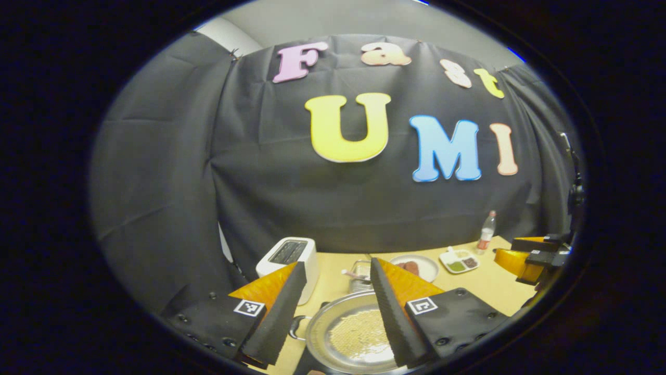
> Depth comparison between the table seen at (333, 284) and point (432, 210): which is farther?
point (432, 210)
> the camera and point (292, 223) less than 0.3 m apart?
no
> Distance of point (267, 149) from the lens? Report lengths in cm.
about 66.9 cm
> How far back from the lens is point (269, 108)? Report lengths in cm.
about 63.6 cm
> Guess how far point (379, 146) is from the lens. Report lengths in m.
about 0.619 m
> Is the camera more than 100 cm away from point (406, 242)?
no
